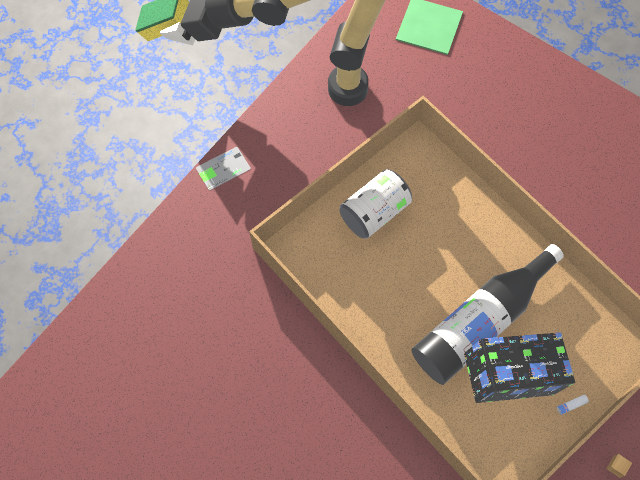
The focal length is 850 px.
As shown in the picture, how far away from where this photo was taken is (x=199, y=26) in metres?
1.439

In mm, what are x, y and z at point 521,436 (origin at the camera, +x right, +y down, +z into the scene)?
(320, 312, 1352)

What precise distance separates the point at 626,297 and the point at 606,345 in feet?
0.284

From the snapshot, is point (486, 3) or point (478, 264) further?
point (486, 3)

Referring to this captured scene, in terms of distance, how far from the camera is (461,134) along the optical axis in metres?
1.484

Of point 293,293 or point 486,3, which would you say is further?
point 486,3

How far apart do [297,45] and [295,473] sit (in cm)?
163.1

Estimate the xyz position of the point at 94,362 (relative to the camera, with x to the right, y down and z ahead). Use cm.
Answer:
(-37.3, 20.3, 140.8)

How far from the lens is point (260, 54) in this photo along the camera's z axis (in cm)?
263.4

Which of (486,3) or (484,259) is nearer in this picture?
(484,259)

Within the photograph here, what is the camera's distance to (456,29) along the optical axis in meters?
1.655

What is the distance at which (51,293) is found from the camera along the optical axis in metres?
2.335

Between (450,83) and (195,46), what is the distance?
125.1 cm

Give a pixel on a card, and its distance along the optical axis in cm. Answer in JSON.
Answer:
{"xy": [223, 168], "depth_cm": 154.5}

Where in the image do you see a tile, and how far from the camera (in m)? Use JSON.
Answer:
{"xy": [429, 26], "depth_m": 1.658}

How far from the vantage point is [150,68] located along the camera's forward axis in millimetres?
2617

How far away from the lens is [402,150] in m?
1.554

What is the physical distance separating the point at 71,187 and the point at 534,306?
1512mm

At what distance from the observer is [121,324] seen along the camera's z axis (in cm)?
143.3
